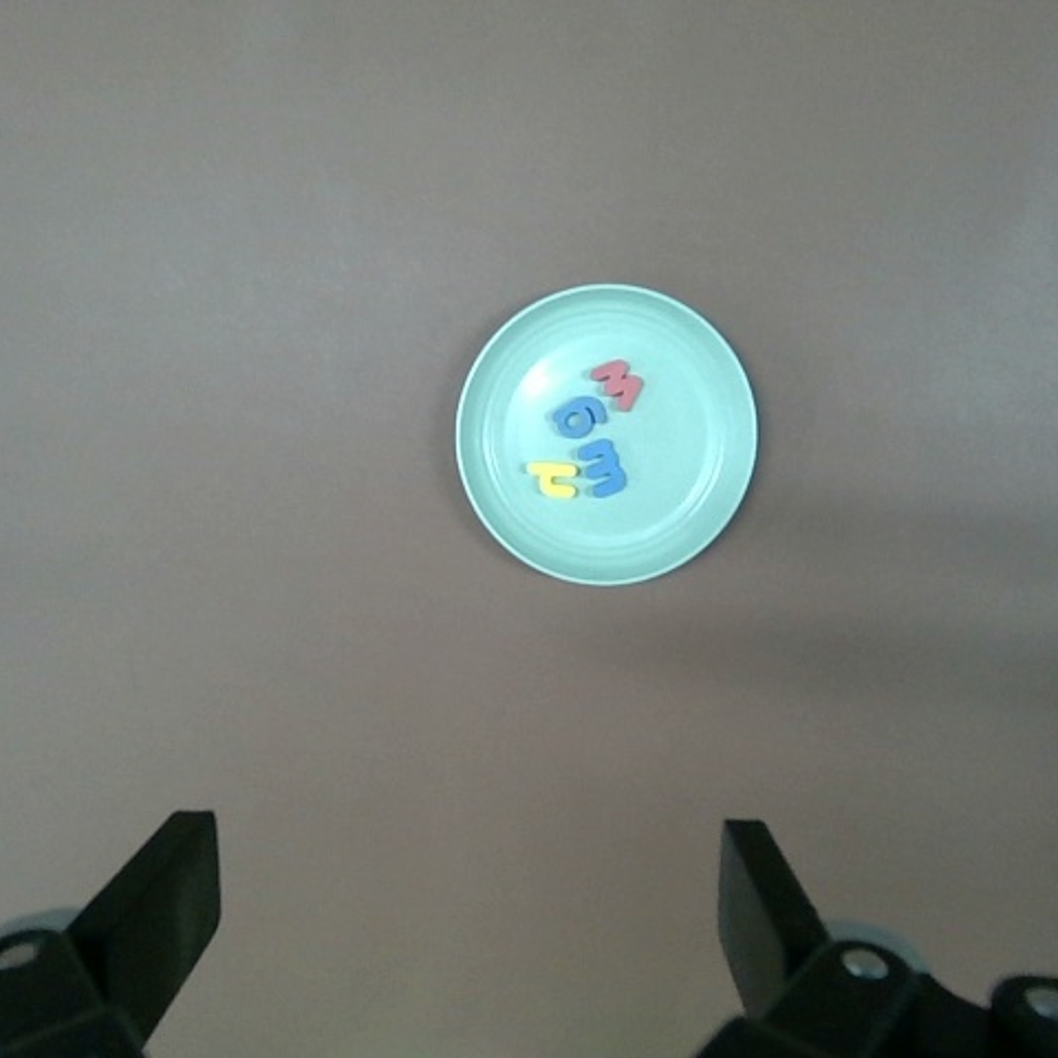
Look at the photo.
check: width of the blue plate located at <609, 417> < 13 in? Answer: yes
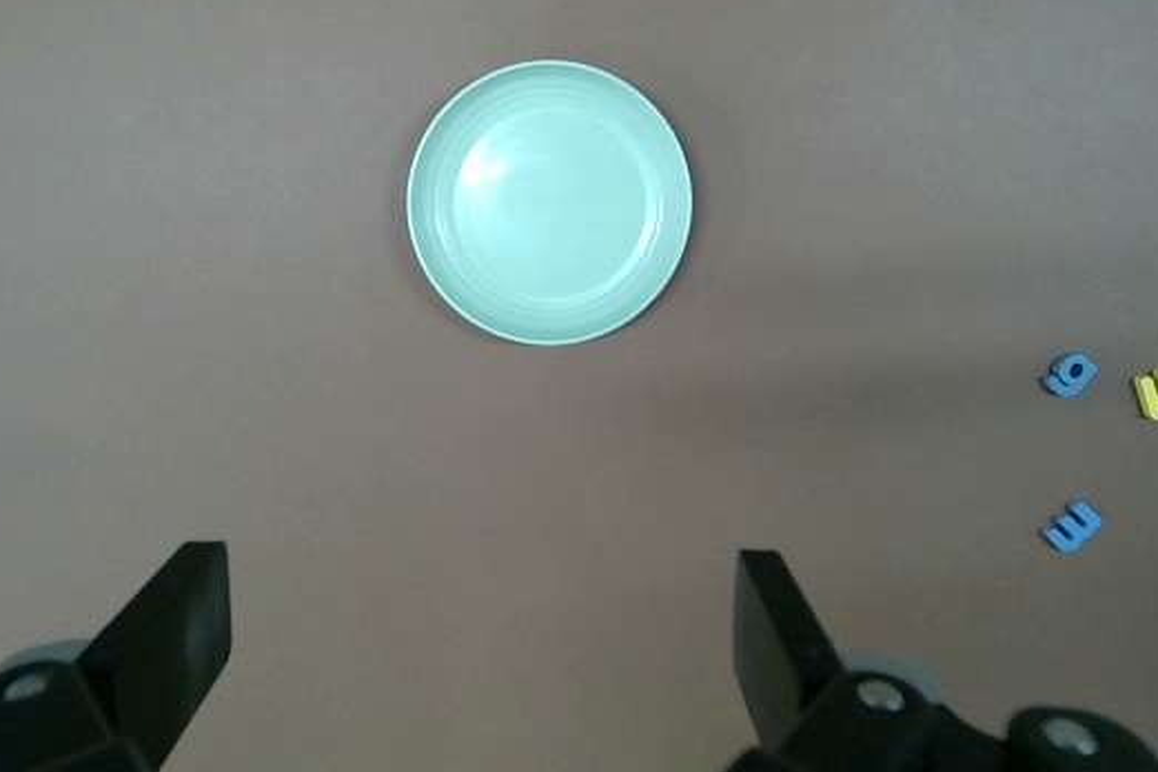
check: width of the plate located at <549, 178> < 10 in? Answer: yes
